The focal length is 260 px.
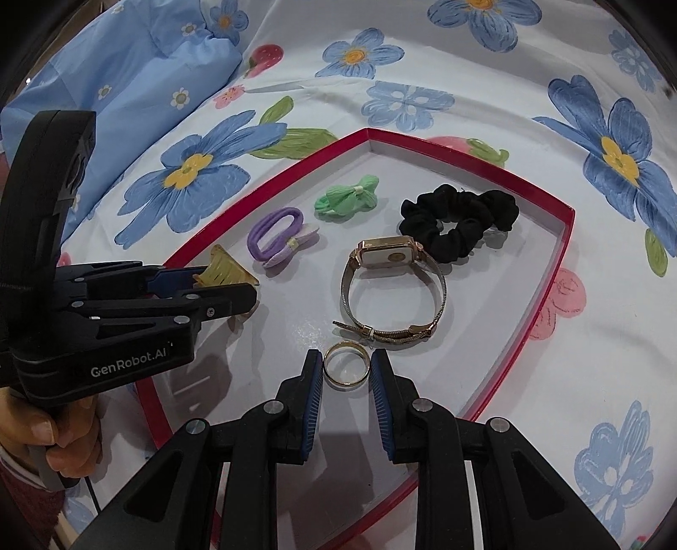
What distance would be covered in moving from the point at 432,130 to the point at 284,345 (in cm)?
26.2

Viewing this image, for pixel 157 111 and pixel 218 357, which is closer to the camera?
pixel 218 357

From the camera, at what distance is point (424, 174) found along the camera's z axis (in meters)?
0.205

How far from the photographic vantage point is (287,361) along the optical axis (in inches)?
5.49

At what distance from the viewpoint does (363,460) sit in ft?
0.338

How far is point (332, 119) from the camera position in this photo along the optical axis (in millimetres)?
280

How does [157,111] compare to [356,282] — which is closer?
[356,282]

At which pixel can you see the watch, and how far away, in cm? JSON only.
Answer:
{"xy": [396, 292], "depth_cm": 15.0}

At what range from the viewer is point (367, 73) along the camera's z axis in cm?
28.9

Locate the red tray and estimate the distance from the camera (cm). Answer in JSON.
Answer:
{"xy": [486, 331], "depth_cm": 12.5}

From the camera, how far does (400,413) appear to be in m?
0.077

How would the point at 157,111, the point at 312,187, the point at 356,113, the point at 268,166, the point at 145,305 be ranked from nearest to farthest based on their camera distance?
the point at 145,305, the point at 312,187, the point at 268,166, the point at 356,113, the point at 157,111

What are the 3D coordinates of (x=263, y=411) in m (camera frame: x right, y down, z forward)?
(-0.026, 0.038, 0.074)

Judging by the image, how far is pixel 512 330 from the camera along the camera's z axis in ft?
0.396

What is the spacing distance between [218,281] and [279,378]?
7.2 centimetres

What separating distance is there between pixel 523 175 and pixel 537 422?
0.648 feet

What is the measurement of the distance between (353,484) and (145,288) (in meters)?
0.165

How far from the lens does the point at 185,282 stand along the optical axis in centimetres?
15.2

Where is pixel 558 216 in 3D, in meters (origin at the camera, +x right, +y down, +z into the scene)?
(0.158, -0.054, 0.137)
